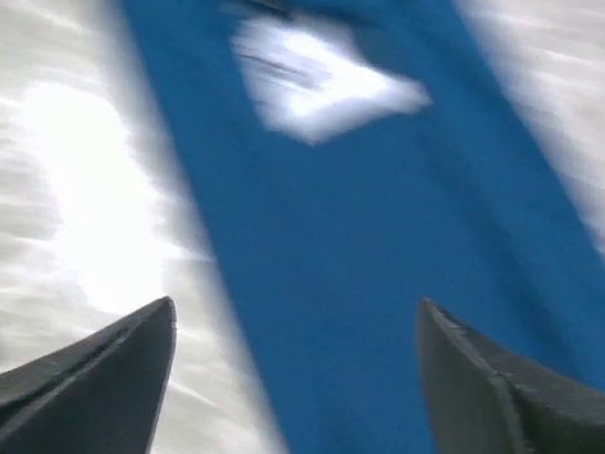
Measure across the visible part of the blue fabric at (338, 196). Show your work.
True size ≈ 22.2 cm
Opposite edges: (218, 261), (510, 105)
Size in pixels = √((510 - 218)² + (261 - 105)²) = 331 px
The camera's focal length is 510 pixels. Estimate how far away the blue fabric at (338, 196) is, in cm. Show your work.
Depth = focal length · true size / size in pixels = 510 · 22.2 / 331 = 34.2 cm
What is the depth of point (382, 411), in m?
0.300
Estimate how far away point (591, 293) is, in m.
0.316
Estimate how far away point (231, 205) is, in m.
0.325
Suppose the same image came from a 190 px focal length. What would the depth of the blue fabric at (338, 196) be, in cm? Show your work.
Depth = focal length · true size / size in pixels = 190 · 22.2 / 331 = 12.7 cm
